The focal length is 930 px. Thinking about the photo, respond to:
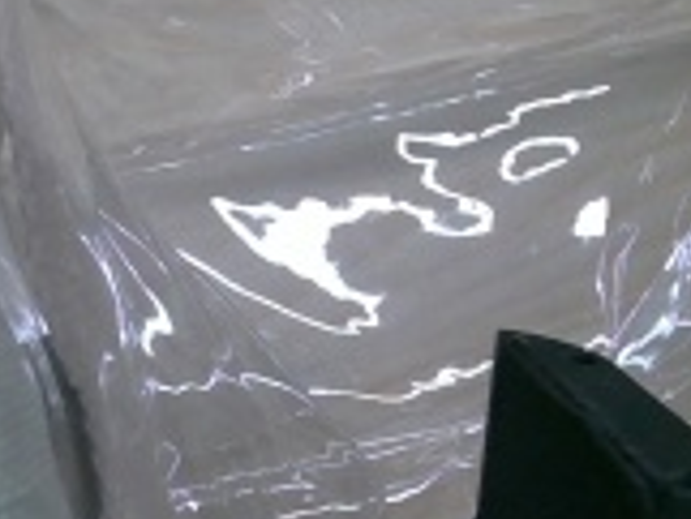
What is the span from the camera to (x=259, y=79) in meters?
0.272

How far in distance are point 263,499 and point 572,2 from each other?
0.188 metres

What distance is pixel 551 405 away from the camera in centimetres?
9.2

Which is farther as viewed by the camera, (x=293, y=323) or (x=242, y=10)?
(x=242, y=10)

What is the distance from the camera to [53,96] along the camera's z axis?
0.828 ft

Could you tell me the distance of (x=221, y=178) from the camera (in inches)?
10.01

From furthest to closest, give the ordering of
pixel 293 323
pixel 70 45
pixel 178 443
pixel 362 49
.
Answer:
pixel 362 49
pixel 70 45
pixel 293 323
pixel 178 443

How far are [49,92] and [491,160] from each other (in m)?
0.125

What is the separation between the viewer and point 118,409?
0.712 feet

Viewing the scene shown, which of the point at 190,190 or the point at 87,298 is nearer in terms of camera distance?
the point at 87,298

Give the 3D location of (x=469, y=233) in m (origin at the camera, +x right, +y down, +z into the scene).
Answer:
(0.033, -0.006, 0.264)

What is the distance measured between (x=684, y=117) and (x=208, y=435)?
17.6cm

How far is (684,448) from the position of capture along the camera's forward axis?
0.271ft

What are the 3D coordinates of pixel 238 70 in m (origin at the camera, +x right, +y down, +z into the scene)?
(-0.032, -0.054, 0.272)

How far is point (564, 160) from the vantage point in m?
0.283

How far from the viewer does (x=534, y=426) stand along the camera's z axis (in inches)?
3.78

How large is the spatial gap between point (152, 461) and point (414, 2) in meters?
0.164

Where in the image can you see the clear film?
[336, 379]
